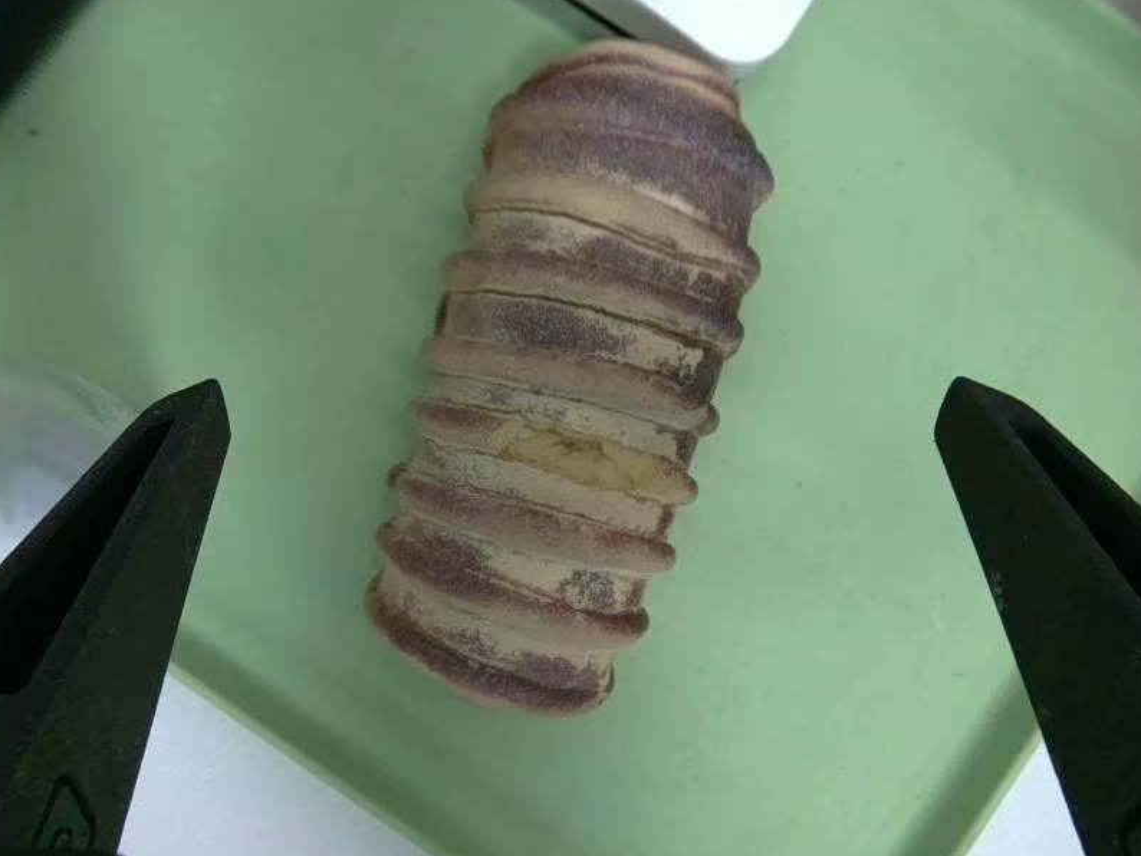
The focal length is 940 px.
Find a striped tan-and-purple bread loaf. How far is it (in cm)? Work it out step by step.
Position in the image: (584, 341)
Edges: (474, 698), (668, 51)
Size in pixels = sqrt((668 - 474)^2 + (698 - 51)^2) = 675 px
Real size ≈ 14.7 cm
Depth = focal length * real size / size in pixels = 940 * 14.7 / 675 = 20.5 cm
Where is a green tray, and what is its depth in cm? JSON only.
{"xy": [1044, 230], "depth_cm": 23.7}
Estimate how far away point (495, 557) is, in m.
0.192
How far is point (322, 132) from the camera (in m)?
0.232
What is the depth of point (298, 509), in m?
0.230
